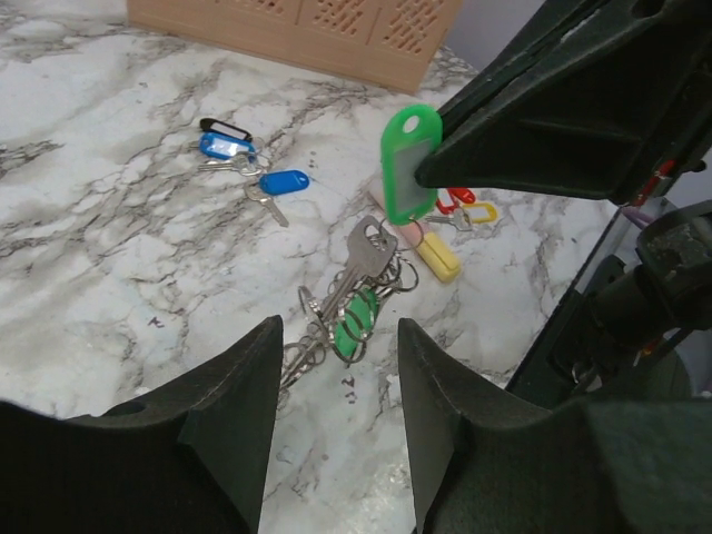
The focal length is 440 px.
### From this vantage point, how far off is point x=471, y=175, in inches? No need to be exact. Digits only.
6

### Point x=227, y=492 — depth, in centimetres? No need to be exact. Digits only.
9

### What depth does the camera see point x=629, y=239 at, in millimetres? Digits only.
537

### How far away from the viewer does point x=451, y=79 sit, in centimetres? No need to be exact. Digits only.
61

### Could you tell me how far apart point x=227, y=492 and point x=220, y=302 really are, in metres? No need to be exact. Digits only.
0.24

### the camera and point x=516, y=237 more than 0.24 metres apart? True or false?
True.

